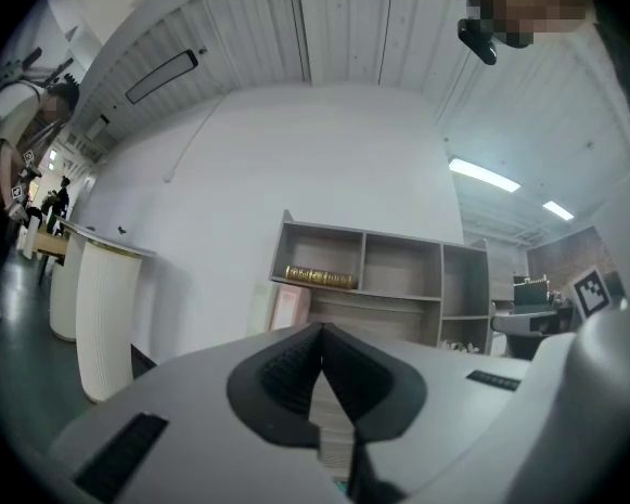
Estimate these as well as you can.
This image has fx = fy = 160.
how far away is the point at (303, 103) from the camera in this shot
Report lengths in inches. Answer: About 39.3 inches
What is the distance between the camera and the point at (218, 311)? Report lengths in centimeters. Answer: About 68.4 centimeters
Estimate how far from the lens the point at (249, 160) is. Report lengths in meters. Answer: About 0.881 meters
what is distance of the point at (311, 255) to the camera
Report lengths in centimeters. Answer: About 69.6 centimeters
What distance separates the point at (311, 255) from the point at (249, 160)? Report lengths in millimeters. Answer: About 711 millimeters
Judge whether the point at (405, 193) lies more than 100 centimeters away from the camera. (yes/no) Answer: No
